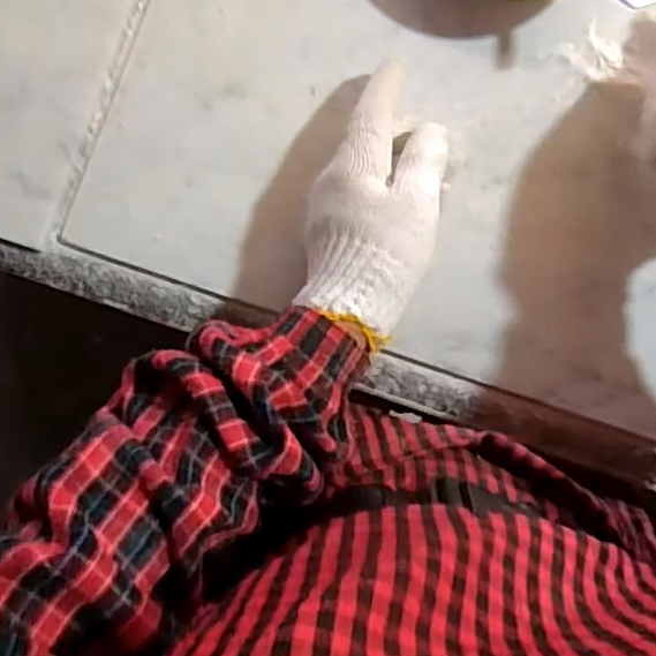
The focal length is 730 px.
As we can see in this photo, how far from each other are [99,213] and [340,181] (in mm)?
162

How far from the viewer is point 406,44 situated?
435 mm

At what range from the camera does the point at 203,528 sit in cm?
30.9

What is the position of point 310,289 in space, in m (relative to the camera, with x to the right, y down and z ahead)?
(-0.009, -0.021, 0.369)

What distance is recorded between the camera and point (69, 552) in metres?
0.281

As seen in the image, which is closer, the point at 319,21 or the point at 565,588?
the point at 565,588

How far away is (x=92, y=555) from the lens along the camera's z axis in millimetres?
284

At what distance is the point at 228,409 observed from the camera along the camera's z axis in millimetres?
324

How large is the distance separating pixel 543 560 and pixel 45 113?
1.206ft

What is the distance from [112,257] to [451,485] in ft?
0.773

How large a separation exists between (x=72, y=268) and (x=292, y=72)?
185 mm

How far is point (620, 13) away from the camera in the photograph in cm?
43.8

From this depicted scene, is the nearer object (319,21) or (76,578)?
(76,578)

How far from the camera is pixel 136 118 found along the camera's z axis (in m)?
0.438

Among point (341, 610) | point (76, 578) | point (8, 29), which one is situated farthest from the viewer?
point (8, 29)

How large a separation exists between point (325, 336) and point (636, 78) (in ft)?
0.856

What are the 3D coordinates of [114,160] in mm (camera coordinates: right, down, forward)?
(-134, -105, 439)

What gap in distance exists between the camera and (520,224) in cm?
44.0

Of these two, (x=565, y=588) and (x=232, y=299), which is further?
(x=232, y=299)

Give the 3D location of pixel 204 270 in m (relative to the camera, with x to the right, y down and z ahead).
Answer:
(-0.075, -0.037, 0.440)

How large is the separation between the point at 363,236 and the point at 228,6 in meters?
0.193

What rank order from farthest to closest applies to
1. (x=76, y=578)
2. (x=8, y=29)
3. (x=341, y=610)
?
(x=8, y=29) → (x=76, y=578) → (x=341, y=610)

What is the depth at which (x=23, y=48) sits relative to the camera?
0.433 metres
